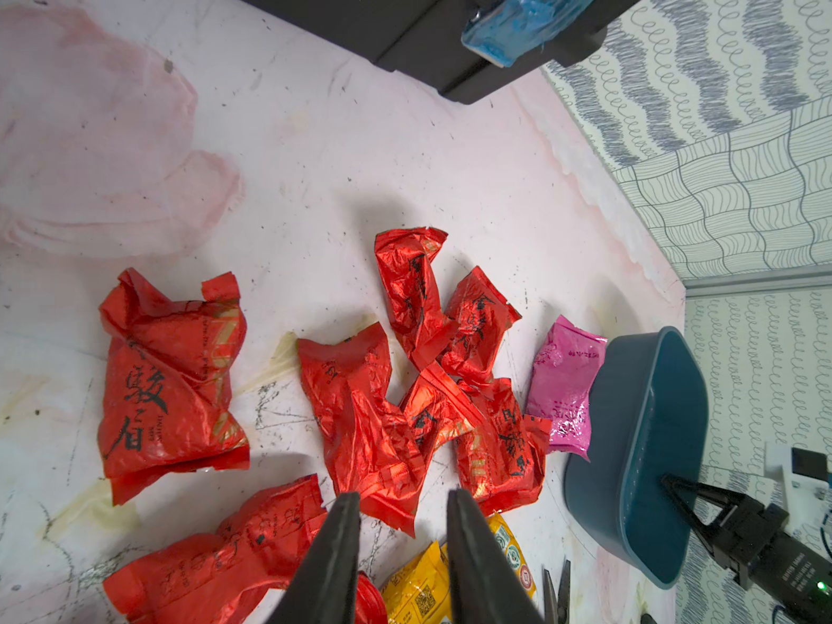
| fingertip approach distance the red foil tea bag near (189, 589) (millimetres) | 18 |
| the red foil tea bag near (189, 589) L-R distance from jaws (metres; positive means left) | 0.086 |
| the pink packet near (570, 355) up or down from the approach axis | down |
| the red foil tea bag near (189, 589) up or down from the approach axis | down |
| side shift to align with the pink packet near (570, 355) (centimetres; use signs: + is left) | -16.3 |
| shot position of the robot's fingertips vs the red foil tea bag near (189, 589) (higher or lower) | higher |
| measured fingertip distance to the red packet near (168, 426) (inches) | 4.1 |
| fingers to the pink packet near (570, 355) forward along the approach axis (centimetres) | 22.8 |
